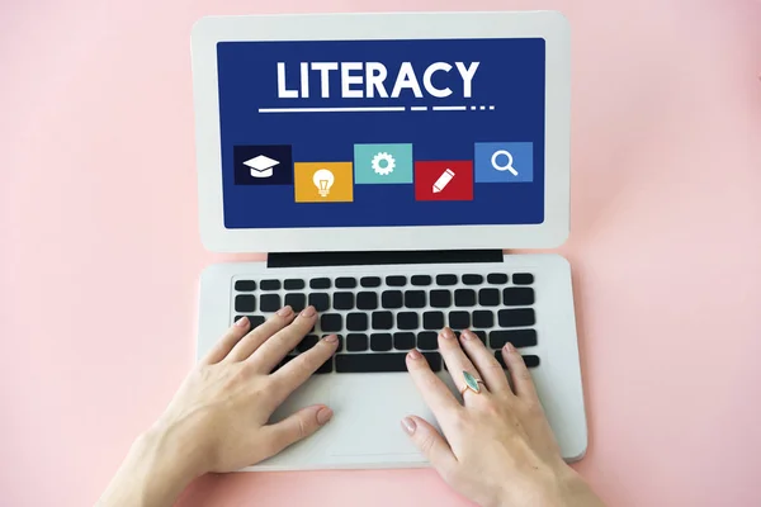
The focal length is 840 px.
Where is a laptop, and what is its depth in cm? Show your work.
Pixel: (390, 205)
Edge pixels: (336, 15), (424, 464)
Size in the image = √((424 - 336)² + (464 - 15)²) = 458 px
Physical size ≈ 35.7 cm
Depth = focal length · physical size / size in the image = 840 · 35.7 / 458 = 65.5 cm
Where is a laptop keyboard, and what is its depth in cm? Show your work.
Pixel: (397, 313)
Edge pixels: (235, 311), (534, 316)
Size in the image = √((534 - 235)² + (316 - 311)²) = 299 px
Physical size ≈ 23.5 cm
Depth = focal length · physical size / size in the image = 840 · 23.5 / 299 = 66.0 cm
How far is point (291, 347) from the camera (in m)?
0.642
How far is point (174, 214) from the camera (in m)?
0.713
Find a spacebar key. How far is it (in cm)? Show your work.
Pixel: (381, 363)
Edge pixels: (336, 364), (440, 360)
Size in the image = √((440 - 336)² + (364 - 360)²) = 104 px
Physical size ≈ 8.0 cm
Depth = focal length · physical size / size in the image = 840 · 8.0 / 104 = 64.6 cm
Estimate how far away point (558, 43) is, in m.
0.647
